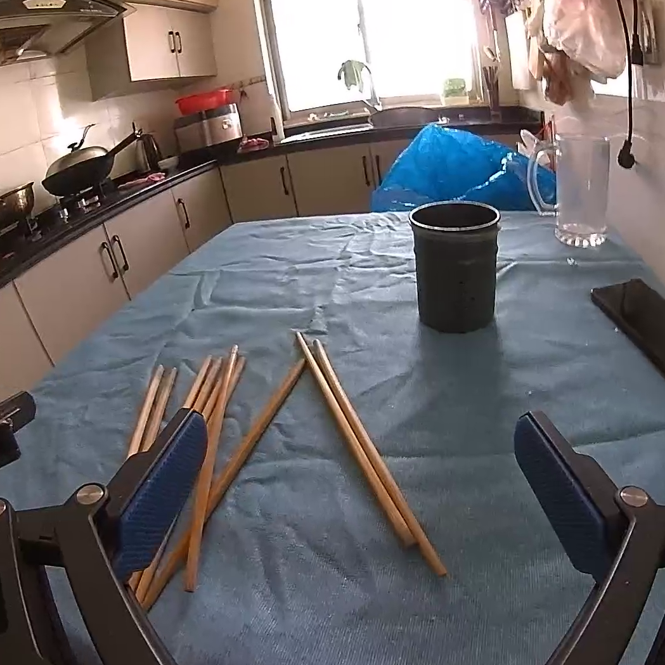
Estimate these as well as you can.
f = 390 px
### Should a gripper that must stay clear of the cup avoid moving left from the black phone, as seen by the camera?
yes

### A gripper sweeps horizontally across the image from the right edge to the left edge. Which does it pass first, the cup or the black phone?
the black phone

